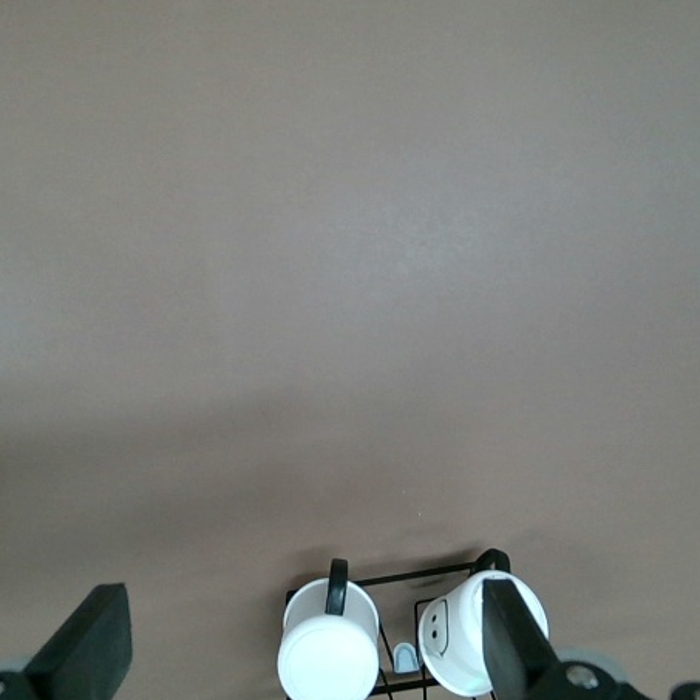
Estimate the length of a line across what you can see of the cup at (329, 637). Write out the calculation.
True size ≈ 8.2 cm
Opposite edges: (283, 637), (376, 637)
Apparent size = 376 - 283 = 93 px
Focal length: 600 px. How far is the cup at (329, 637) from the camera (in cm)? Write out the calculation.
Distance = focal length × true size / apparent size = 600 × 8.2 / 93 = 52.9 cm
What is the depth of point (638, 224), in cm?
61.9
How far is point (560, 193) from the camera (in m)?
0.614
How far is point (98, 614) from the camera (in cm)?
13.2
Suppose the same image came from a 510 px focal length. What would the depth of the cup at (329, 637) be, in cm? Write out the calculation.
Distance = focal length × true size / apparent size = 510 × 8.2 / 93 = 45.0 cm
